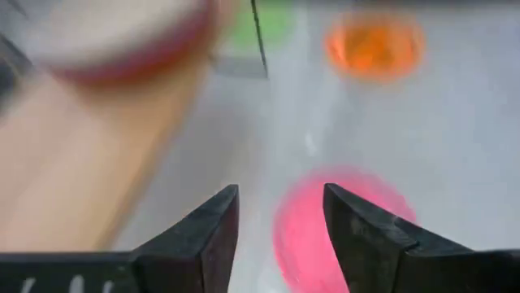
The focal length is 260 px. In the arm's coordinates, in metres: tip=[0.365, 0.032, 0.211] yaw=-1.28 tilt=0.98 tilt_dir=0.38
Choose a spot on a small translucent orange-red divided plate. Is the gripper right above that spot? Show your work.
Small translucent orange-red divided plate: at (374, 41)
Going straight down, the gripper lands at: (300, 282)
Error right in the image ≈ 0.158 m
Error up in the image ≈ 0.358 m
Image right, in the arm's axes = (cos(yaw), sin(yaw)) = (cos(-1.28), sin(-1.28)) = (0.287, -0.958)
Image up, in the arm's axes = (-sin(yaw), cos(yaw)) = (0.958, 0.287)
Move = error right · image right + error up · image up = 0.158 · (0.287, -0.958) + 0.358 · (0.958, 0.287) = (0.388, -0.049) m
Target = tip + move = (0.365, 0.032) + (0.388, -0.049) = (0.753, -0.017) m
Length of the move = √(0.388² + (-0.049)²) = 0.391 m
Lined up (within 0.02 m)? 0.391 ≥ 0.02, so no
